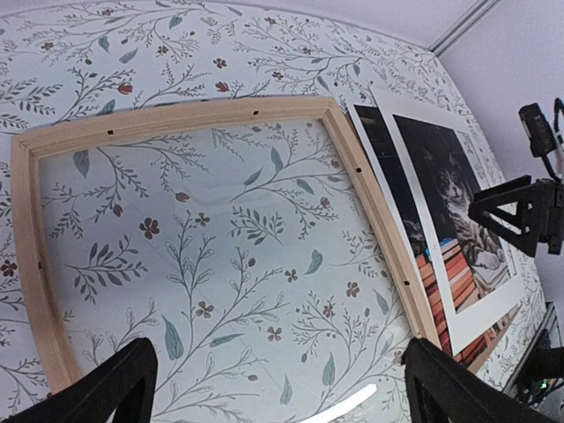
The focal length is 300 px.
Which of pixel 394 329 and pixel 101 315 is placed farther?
pixel 394 329

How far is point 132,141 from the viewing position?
24.8 centimetres

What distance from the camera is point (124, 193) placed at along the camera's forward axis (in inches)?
9.02

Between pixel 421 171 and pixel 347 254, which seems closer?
pixel 347 254

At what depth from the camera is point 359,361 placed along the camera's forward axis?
0.850 ft

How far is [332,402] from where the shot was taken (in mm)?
233

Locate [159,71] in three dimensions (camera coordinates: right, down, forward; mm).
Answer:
(-129, -147, 285)

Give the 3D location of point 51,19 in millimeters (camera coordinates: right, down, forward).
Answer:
(-285, -235, 249)

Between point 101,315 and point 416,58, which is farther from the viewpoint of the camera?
point 416,58

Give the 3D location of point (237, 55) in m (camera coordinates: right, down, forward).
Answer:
(-0.052, -0.188, 0.339)

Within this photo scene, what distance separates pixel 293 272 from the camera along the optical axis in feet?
0.875

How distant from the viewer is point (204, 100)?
0.967ft

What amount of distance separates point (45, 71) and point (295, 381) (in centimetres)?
39.3

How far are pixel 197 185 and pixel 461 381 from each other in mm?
241

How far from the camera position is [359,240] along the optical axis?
12.22 inches

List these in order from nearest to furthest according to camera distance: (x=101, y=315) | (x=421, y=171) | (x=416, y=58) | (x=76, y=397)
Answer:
1. (x=76, y=397)
2. (x=101, y=315)
3. (x=421, y=171)
4. (x=416, y=58)

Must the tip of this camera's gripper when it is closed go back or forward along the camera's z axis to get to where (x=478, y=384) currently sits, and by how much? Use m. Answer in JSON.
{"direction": "back", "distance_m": 0.036}

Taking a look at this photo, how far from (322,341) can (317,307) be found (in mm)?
32

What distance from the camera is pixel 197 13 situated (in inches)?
13.51

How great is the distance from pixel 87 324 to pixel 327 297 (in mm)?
208

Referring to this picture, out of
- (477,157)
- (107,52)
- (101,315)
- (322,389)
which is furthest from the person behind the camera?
(477,157)

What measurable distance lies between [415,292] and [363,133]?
20.8 centimetres

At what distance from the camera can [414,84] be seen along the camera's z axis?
1.666 feet

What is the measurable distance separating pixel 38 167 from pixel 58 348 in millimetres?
141

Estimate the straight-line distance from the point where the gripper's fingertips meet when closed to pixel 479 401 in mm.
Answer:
65

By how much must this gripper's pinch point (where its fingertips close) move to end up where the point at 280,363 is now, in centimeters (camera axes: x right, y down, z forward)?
(0.1, 8.0, 13.7)

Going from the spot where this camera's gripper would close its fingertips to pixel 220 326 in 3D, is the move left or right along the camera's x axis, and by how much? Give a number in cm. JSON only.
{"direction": "left", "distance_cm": 4.7}
